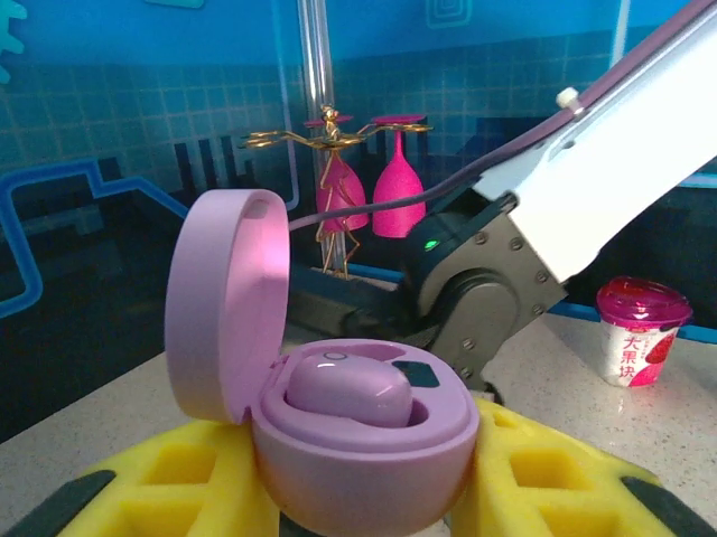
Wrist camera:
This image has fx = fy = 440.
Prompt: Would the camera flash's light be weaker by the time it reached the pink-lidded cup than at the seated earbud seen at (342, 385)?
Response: Yes

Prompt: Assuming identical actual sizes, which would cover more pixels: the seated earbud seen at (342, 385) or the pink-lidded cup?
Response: The seated earbud

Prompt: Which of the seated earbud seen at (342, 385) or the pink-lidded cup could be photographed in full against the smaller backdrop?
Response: The seated earbud

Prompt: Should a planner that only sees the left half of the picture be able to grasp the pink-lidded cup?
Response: No

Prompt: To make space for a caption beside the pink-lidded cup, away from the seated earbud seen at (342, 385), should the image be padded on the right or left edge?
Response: Right

